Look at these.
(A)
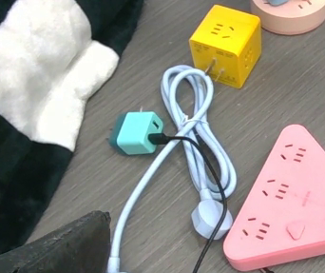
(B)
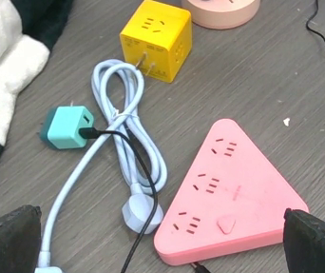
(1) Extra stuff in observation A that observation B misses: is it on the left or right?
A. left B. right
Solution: A
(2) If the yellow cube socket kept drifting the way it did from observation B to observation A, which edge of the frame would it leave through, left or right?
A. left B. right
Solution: B
